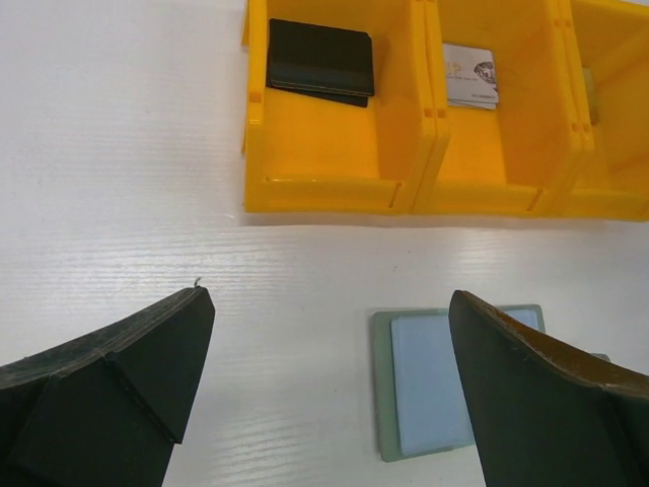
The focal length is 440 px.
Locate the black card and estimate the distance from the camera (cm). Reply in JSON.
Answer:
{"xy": [320, 60], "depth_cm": 34.9}

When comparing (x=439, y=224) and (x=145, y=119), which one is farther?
(x=439, y=224)

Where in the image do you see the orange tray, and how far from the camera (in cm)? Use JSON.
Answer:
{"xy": [343, 194], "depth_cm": 30.6}

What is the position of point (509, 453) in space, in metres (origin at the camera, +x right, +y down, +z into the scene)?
(0.040, 0.045, 0.091)

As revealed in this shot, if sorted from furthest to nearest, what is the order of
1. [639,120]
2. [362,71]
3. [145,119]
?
[639,120] > [362,71] > [145,119]

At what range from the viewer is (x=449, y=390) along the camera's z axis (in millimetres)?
325

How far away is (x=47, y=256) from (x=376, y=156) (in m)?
0.24

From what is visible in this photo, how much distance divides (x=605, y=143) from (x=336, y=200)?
29.6 centimetres

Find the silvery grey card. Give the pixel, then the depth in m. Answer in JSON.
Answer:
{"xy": [471, 76], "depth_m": 0.387}

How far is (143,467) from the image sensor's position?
0.333 feet

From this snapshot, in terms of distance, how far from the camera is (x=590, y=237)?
39.5 centimetres

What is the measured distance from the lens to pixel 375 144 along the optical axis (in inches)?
14.01

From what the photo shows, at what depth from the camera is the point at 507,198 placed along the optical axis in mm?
331

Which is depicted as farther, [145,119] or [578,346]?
[578,346]

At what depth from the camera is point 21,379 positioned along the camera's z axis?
0.07 m

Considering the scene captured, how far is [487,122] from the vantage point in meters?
0.39

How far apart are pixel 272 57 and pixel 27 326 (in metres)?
0.25

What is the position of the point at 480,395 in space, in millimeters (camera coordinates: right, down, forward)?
(41, 40, 113)

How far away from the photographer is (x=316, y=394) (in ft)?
1.01

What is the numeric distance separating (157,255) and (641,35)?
1.461 feet

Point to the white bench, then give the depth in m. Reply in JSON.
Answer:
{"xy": [60, 152], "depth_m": 0.299}
